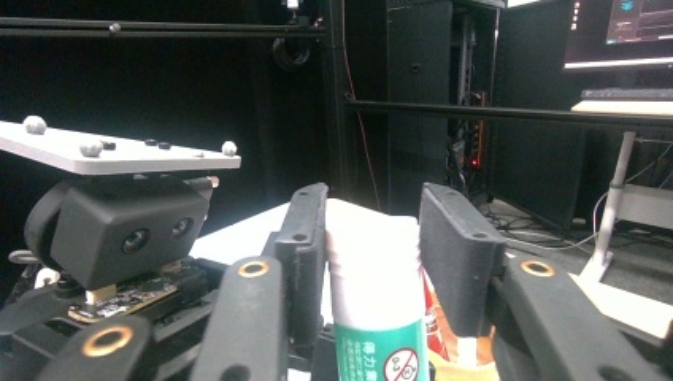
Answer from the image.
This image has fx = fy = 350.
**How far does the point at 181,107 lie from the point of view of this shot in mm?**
1093 mm

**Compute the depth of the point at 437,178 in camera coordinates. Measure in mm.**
1607 mm

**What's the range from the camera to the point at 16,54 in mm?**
816 mm

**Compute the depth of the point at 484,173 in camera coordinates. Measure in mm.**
2052 mm

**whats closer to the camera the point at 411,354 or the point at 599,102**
The point at 411,354

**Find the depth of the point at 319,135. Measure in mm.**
1520 mm

